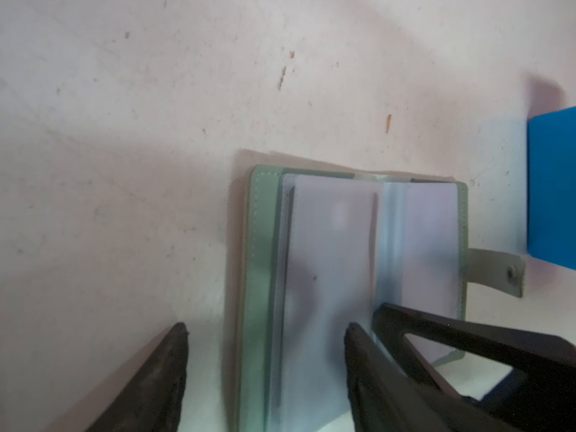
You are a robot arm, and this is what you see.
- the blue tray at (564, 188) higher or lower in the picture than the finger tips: higher
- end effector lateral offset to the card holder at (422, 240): 3.5 inches to the right
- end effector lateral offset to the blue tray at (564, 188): 9.1 inches to the right
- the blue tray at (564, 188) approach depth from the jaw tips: 4.9 inches
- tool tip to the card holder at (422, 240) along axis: 2.6 inches
